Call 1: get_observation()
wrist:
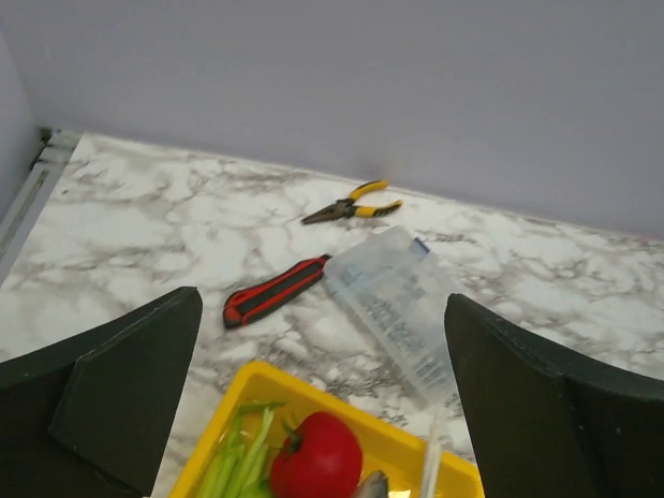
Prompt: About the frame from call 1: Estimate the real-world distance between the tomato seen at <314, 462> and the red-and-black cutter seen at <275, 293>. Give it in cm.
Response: 19.9

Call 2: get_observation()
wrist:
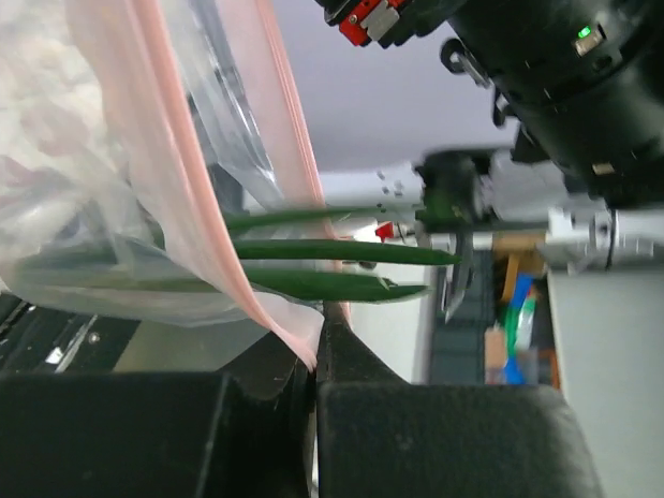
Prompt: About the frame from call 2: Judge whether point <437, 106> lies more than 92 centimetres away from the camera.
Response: no

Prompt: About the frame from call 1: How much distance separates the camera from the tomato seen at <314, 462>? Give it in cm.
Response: 33.2

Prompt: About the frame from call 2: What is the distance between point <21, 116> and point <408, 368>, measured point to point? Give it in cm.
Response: 231.6

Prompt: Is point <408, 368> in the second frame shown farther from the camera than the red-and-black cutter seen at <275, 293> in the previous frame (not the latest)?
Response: yes

